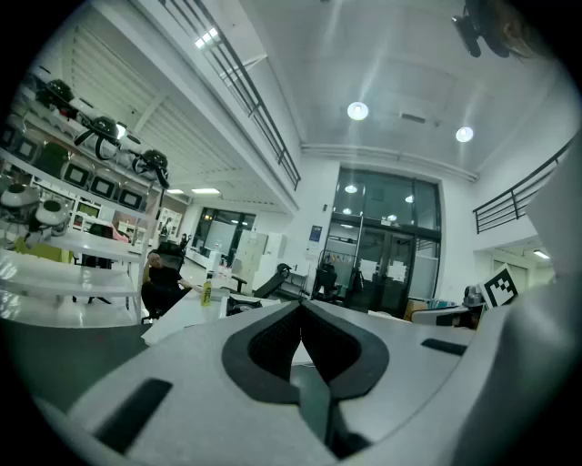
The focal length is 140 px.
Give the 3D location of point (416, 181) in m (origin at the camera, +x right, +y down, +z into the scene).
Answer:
(4.018, -1.751, 3.594)

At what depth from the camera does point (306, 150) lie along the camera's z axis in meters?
4.329

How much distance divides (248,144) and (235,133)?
0.294 m

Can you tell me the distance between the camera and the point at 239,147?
66.30 inches

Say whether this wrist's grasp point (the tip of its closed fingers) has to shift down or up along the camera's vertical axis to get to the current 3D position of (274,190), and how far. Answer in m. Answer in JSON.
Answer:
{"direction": "up", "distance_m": 0.961}

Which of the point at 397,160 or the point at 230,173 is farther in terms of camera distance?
the point at 397,160

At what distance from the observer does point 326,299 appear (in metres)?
2.824

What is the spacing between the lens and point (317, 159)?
4.467m

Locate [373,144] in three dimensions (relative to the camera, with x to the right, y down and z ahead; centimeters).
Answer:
(232.5, -273.4, 345.8)

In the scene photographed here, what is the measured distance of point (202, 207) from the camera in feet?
17.430

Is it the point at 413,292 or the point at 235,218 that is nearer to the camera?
the point at 413,292

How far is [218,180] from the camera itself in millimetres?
2819

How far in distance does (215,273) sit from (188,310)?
440.7cm

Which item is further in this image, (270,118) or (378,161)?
(378,161)

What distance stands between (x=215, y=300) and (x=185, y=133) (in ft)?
8.688

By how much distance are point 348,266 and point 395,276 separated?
1356 mm

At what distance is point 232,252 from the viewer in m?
4.750

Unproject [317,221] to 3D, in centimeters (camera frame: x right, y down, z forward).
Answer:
(60.4, -35.0, 394.9)

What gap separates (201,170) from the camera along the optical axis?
9.523 feet

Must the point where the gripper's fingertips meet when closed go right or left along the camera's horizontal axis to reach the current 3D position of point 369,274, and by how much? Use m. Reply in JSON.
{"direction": "right", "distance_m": 1.970}

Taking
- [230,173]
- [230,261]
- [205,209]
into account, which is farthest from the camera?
[205,209]

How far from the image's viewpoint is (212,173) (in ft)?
9.600

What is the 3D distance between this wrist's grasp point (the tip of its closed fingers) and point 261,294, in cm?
168.7

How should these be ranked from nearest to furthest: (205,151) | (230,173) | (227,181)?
(205,151)
(230,173)
(227,181)

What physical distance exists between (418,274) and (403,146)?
372.4 cm

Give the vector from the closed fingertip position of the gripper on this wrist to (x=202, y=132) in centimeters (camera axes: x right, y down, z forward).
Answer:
(-150.9, -166.2, 152.7)

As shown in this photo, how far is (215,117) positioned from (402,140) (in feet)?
14.746
